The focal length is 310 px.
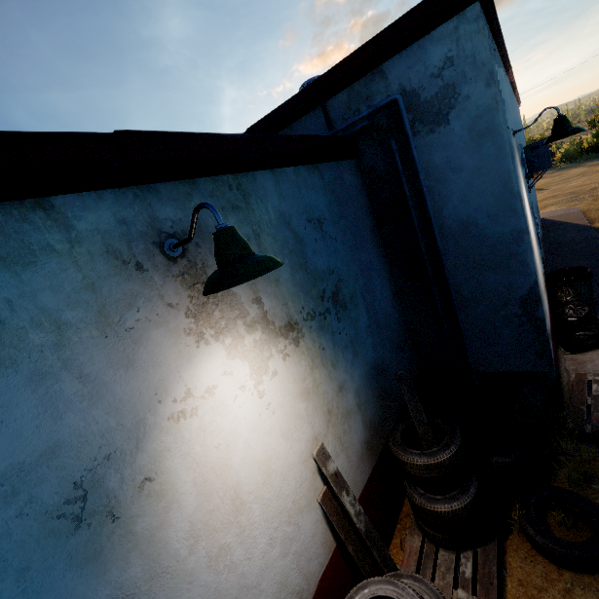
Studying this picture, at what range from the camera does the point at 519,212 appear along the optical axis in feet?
10.9

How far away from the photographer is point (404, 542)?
333 centimetres

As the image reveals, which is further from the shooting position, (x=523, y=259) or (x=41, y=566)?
(x=523, y=259)

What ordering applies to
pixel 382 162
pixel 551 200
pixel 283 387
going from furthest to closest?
1. pixel 551 200
2. pixel 382 162
3. pixel 283 387

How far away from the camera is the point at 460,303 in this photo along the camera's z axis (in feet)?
13.2

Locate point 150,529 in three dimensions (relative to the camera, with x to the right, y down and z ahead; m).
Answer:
(-0.77, 1.18, 1.63)

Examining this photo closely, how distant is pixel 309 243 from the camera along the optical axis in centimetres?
301

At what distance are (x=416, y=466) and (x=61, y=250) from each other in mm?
3072

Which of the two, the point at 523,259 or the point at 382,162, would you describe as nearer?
the point at 523,259

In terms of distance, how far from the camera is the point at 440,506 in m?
2.75

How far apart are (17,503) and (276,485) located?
1503 mm

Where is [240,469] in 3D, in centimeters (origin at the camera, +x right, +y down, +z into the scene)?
(-39, 113, 208)

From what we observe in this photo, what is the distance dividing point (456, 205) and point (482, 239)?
0.49 meters

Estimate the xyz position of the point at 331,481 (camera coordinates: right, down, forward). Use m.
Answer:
(0.26, 1.49, 2.56)

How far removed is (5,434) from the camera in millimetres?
1273

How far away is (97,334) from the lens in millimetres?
1565

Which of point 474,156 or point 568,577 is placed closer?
point 568,577

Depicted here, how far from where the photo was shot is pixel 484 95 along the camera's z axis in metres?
3.10

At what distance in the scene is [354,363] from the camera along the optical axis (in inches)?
131

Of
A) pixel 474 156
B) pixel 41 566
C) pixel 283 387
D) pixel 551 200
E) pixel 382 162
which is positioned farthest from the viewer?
pixel 551 200

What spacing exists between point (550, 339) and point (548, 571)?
8.43ft

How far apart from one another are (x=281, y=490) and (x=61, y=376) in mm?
1685

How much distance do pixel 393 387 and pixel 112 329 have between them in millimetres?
3332
